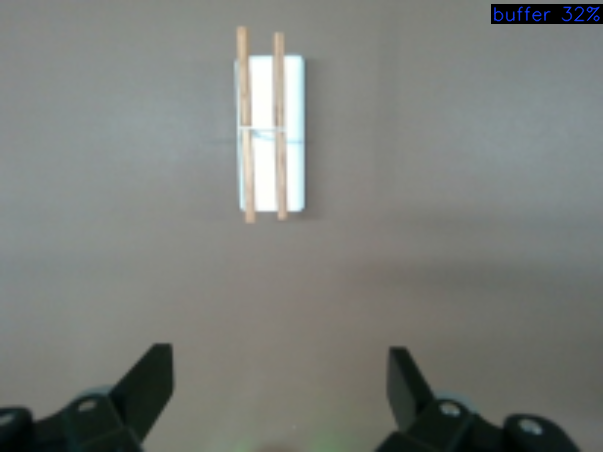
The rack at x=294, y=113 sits 57 cm from the camera.
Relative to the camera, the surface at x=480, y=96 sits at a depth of 56 cm.
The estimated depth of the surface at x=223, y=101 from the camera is 58 cm.
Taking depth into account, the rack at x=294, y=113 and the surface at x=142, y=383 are 51 cm apart.
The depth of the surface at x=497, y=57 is 55 cm.
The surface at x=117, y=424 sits 9 cm from the camera.
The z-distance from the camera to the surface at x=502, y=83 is 55 cm.
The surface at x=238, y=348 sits 64 cm from the camera.
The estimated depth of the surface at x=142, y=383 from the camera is 12 cm.
